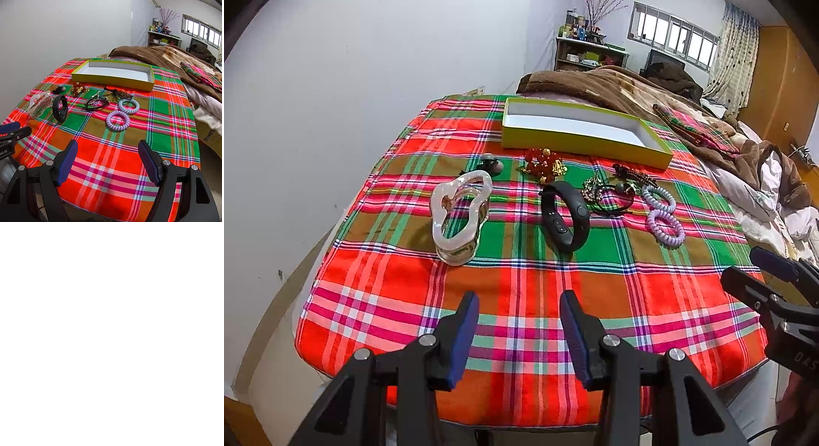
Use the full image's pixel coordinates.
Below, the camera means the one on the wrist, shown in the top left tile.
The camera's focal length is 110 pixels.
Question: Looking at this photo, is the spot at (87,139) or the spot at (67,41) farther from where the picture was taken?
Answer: the spot at (67,41)

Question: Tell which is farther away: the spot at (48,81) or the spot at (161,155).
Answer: the spot at (48,81)

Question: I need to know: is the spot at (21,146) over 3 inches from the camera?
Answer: yes

